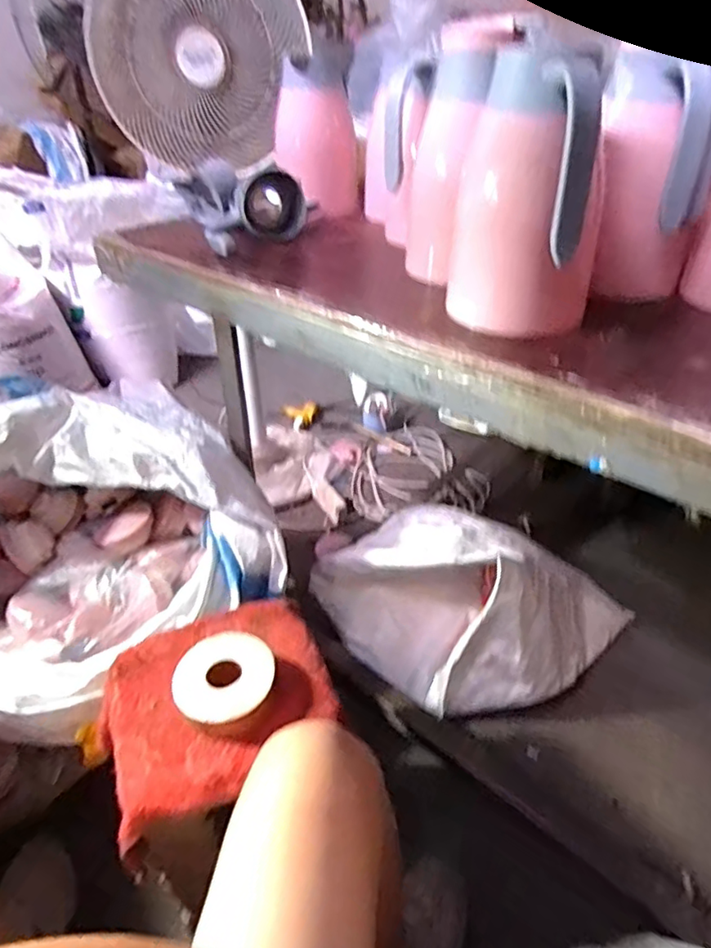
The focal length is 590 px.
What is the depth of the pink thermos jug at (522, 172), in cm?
54.1
